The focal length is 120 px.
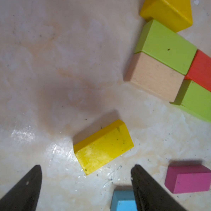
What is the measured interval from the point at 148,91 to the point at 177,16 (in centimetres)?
6.6

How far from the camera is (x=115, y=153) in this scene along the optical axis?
0.133 metres

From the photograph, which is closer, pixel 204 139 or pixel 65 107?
pixel 65 107

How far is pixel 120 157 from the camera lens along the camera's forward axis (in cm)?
15.5

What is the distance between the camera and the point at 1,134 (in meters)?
0.104

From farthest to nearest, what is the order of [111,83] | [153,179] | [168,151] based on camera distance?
1. [168,151]
2. [111,83]
3. [153,179]

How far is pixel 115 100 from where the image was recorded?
0.140 meters

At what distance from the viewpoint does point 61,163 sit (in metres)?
0.130

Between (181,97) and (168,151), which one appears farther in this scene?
(168,151)

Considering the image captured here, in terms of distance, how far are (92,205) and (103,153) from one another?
0.077 meters

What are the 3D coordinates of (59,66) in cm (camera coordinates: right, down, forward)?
(-4.6, -3.7, 11.3)

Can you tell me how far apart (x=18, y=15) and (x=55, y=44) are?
38 mm

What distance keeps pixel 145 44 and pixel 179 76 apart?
5.3 centimetres

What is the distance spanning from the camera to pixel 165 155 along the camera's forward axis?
178 mm

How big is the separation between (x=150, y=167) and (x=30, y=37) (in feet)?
0.658

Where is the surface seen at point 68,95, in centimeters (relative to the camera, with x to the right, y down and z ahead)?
(-3.9, -1.0, 12.1)

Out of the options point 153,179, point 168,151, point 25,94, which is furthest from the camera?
point 168,151

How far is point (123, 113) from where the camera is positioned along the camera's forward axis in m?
0.146

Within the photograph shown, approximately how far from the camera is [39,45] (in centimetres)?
10.4

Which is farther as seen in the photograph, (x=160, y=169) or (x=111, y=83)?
(x=160, y=169)

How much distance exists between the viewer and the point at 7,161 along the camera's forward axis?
0.362 ft

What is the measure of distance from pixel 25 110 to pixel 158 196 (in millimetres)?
121

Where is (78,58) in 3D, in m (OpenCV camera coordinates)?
(-0.027, -0.044, 0.118)
